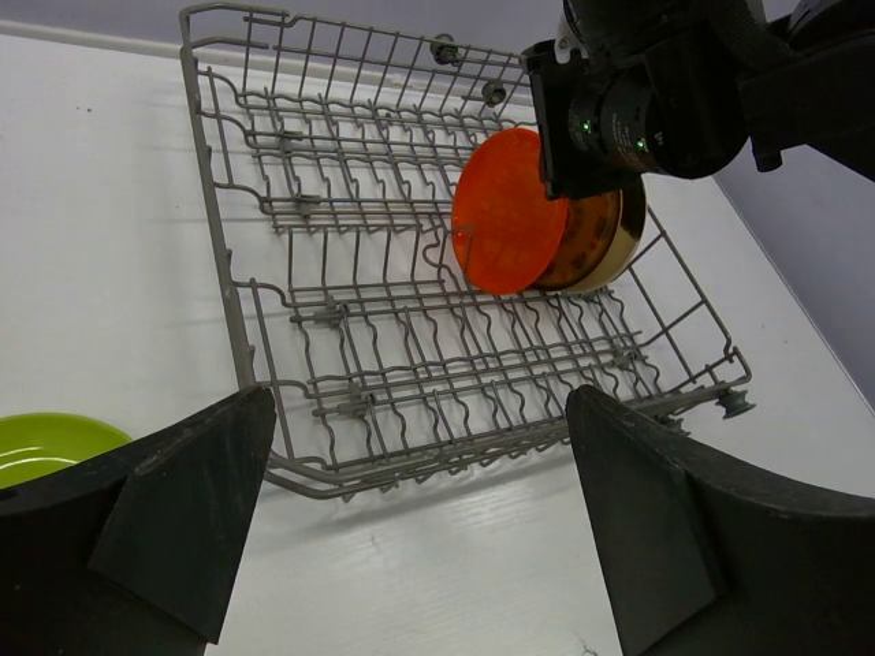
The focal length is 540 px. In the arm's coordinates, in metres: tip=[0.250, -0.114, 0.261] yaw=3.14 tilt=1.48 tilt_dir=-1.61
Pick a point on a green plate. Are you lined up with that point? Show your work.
Green plate: at (41, 444)
Where the gripper would land if it went straight down: (299, 563)
Error right in the picture ≈ -0.164 m
Error up in the picture ≈ 0.055 m
Picture right, in the arm's axes = (cos(yaw), sin(yaw)) = (cos(3.14), sin(3.14)) = (-1.000, 0.002)
Picture up, in the arm's axes = (-sin(yaw), cos(yaw)) = (-0.002, -1.000)
Move = error right × picture right + error up × picture up = -0.164 × (-1.000, 0.002) + 0.055 × (-0.002, -1.000) = (0.164, -0.055) m
Target = tip + move = (0.250, -0.114) + (0.164, -0.055) = (0.414, -0.169) m
Length of the move = √(0.164² + (-0.055)²) = 0.173 m
Lined up (within 0.02 m)? 0.173 ≥ 0.02, so no
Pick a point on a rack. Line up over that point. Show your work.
Rack: at (233, 328)
Where the gripper would land if it went straight down: (299, 563)
Error right in the picture ≈ -0.067 m
Error up in the picture ≈ 0.122 m
Picture right, in the arm's axes = (cos(yaw), sin(yaw)) = (cos(3.14), sin(3.14)) = (-1.000, 0.002)
Picture up, in the arm's axes = (-sin(yaw), cos(yaw)) = (-0.002, -1.000)
Move = error right × picture right + error up × picture up = -0.067 × (-1.000, 0.002) + 0.122 × (-0.002, -1.000) = (0.067, -0.122) m
Target = tip + move = (0.250, -0.114) + (0.067, -0.122) = (0.317, -0.236) m
Length of the move = √(0.067² + (-0.122)²) = 0.139 m
Lined up already (within 0.02 m)? 0.139 ≥ 0.02, so no
